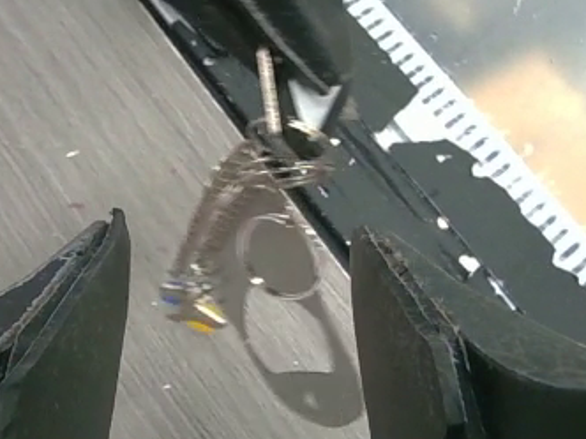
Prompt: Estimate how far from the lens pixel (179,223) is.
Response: ~43.5cm.

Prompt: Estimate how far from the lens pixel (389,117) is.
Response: ~45.9cm.

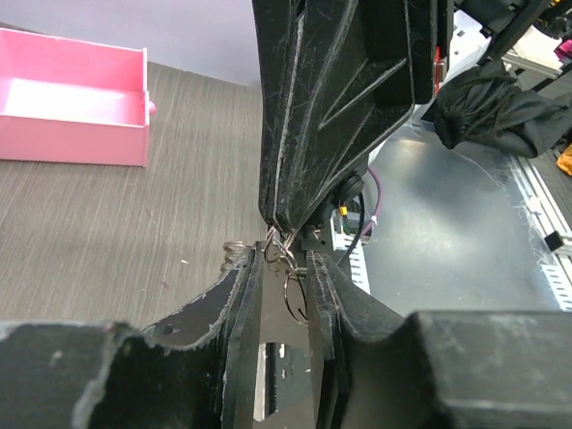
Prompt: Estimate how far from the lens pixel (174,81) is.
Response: ~60.4cm.

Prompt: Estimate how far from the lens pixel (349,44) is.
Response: ~13.0cm.

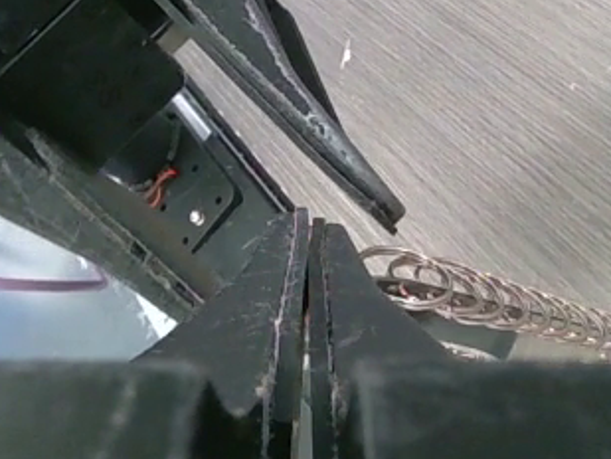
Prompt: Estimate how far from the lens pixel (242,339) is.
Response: ~8.8cm.

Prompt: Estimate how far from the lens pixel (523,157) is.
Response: ~44.2cm.

